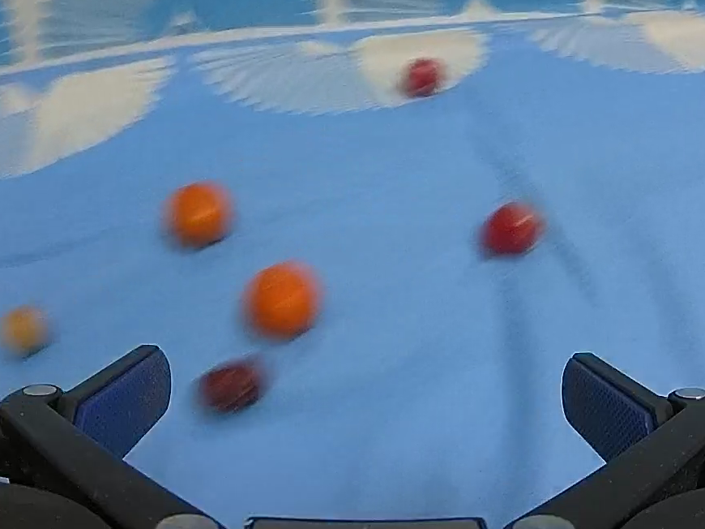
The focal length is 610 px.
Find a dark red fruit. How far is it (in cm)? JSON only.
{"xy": [232, 384], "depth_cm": 25.4}
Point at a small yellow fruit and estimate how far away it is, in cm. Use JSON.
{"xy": [22, 330], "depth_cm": 28.5}
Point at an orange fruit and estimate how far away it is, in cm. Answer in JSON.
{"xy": [282, 298], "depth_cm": 28.7}
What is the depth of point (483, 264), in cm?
32.6
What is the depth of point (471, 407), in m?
0.25
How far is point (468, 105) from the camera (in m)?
0.47
